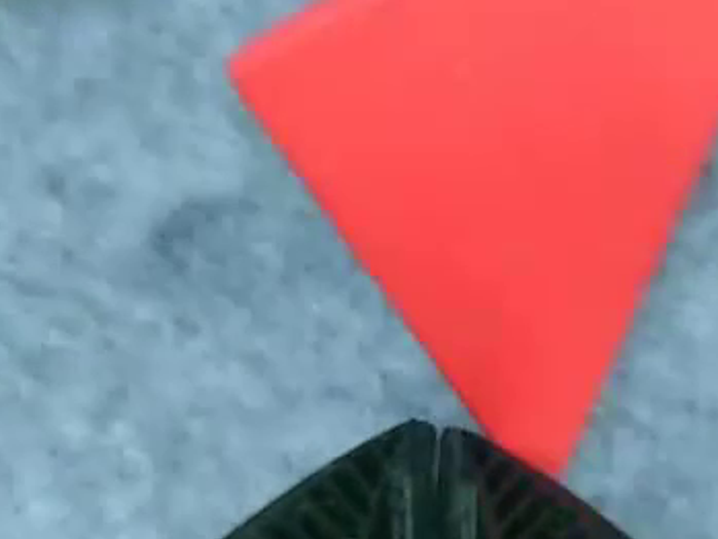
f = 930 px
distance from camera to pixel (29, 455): 134 millimeters
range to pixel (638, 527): 127 millimeters
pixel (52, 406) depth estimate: 129 millimeters
